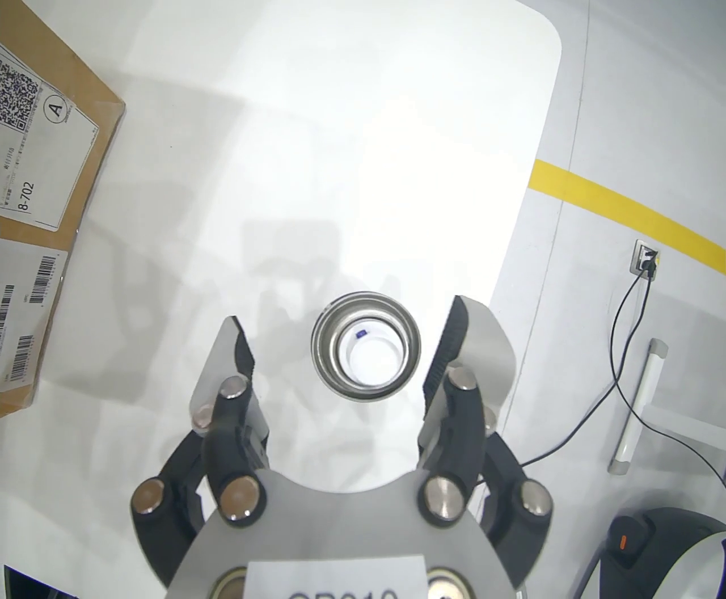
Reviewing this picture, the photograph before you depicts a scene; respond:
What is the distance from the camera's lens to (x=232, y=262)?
7.64 inches

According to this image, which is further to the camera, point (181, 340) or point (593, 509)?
point (593, 509)

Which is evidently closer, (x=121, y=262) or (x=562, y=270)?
(x=121, y=262)

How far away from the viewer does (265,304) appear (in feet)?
0.646

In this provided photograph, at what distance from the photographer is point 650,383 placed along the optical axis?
0.845m

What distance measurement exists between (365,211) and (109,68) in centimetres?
22.1

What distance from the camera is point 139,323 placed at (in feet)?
0.624

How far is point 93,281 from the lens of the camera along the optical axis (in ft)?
0.613

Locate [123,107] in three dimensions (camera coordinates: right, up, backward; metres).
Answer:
(-0.167, 0.141, -0.183)

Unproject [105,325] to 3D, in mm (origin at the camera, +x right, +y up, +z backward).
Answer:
(-177, -18, -188)

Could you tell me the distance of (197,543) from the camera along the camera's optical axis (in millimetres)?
52

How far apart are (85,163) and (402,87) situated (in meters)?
0.230

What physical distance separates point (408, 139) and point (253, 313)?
0.568 feet

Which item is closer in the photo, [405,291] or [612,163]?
[405,291]

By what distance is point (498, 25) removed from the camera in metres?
0.202

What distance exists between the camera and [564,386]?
83.8 cm

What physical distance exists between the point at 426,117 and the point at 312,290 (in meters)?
0.159
